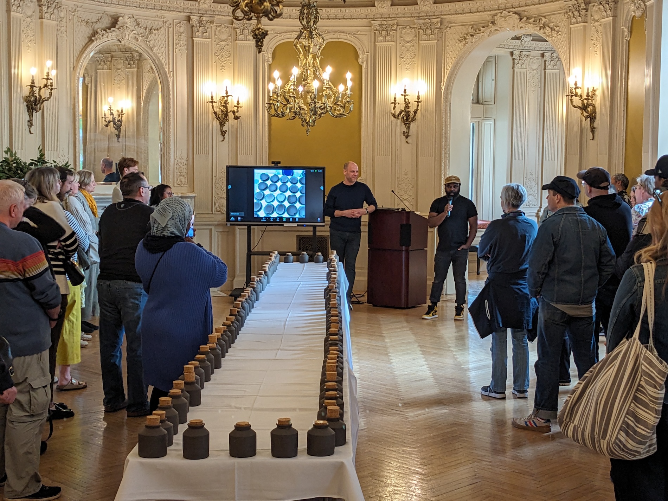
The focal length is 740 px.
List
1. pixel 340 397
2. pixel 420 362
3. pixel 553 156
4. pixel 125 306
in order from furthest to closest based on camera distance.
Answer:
pixel 553 156 > pixel 420 362 > pixel 125 306 > pixel 340 397

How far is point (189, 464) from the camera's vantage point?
2127 millimetres

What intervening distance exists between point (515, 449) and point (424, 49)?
6.95 meters

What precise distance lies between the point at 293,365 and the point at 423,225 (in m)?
6.41

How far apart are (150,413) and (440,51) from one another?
7043 millimetres

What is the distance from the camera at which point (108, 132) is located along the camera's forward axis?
975cm

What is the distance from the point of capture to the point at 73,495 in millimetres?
3650

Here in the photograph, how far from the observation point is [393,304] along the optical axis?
9.21 metres

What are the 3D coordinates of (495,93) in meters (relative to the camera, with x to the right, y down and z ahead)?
(3.08, -3.00, 14.10)

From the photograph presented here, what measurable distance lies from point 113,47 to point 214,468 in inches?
341

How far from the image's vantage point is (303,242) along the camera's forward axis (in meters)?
10.5

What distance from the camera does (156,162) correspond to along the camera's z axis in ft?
33.2

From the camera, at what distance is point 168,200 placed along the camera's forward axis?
385cm

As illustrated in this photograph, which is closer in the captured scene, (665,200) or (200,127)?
(665,200)

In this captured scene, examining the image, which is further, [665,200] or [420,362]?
[420,362]

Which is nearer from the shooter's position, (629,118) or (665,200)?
(665,200)

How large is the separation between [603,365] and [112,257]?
3328mm

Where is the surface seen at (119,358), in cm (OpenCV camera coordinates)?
(-146, 73, 500)

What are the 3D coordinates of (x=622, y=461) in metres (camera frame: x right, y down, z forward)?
(1.02, 0.75, 2.62)

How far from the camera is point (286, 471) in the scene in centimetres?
212

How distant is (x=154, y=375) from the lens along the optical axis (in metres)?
3.80

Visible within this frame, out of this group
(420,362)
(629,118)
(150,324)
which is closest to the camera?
(150,324)

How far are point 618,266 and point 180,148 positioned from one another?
717 cm
